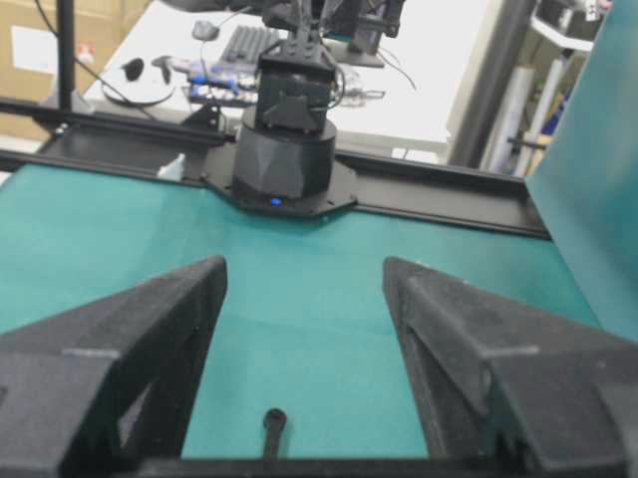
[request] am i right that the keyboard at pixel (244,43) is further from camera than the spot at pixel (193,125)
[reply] Yep
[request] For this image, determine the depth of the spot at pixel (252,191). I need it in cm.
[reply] 81.3 centimetres
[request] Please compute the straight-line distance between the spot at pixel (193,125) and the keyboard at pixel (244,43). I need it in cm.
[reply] 69.3 centimetres
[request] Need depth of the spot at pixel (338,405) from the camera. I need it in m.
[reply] 0.544 metres
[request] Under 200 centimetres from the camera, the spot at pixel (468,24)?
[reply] Nope
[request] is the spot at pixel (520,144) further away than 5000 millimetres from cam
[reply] Nope
